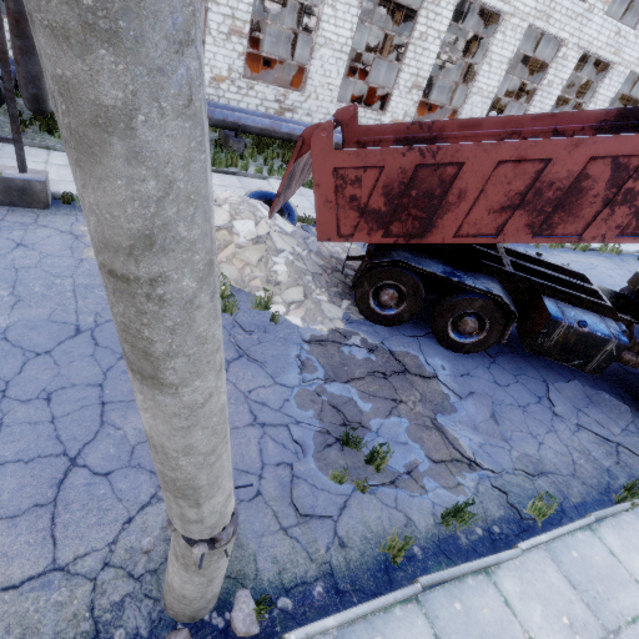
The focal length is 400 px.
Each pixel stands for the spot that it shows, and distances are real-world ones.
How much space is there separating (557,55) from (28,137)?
25098 mm

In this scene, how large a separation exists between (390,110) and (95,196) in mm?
22237

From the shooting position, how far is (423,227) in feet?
21.8

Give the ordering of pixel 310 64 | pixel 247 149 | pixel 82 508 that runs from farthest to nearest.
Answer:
1. pixel 310 64
2. pixel 247 149
3. pixel 82 508

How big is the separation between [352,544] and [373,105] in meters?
36.4

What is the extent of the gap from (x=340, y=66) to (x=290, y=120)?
4908 millimetres

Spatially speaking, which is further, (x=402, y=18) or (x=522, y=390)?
(x=402, y=18)

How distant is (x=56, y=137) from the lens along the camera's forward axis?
11.1 meters

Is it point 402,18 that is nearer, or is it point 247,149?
point 247,149

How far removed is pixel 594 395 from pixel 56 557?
362 inches

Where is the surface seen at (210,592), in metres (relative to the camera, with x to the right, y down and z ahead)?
(-0.86, 2.15, 2.99)

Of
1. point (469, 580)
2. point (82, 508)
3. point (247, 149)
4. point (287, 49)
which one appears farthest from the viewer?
point (287, 49)

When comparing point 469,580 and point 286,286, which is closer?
point 469,580

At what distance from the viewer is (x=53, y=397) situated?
15.3 feet

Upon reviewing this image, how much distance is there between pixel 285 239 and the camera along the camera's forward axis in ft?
27.9

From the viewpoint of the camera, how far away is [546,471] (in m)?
5.92

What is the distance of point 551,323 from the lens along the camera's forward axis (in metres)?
6.98

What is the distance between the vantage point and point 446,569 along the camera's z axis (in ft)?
13.7

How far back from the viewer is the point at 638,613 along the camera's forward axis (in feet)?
15.0

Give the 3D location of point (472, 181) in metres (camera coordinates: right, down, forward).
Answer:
(2.25, -2.02, 6.15)

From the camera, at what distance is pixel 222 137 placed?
48.9ft

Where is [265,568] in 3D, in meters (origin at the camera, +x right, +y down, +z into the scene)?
(-0.54, 2.48, 3.80)

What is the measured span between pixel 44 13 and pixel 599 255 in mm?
20558
